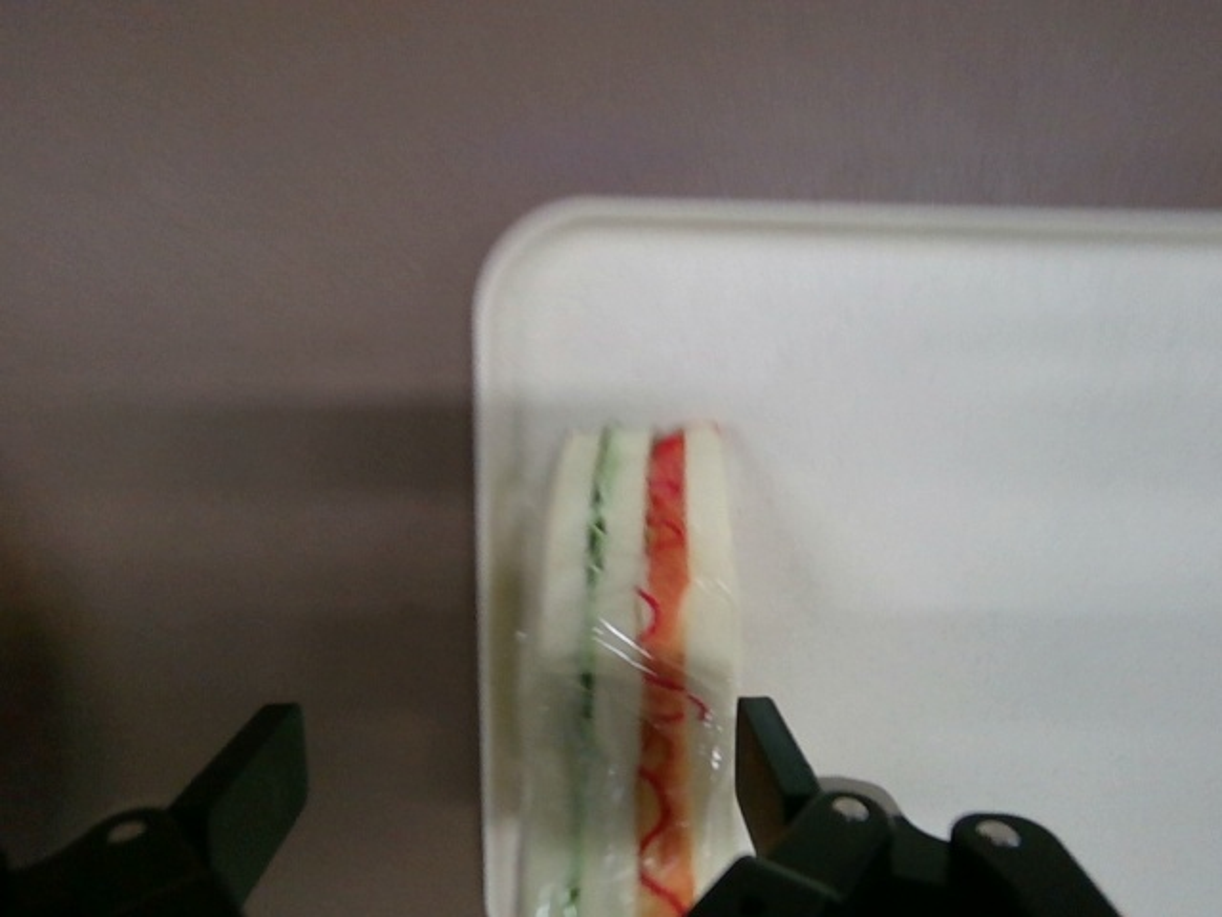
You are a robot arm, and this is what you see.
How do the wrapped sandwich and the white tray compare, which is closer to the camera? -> the wrapped sandwich
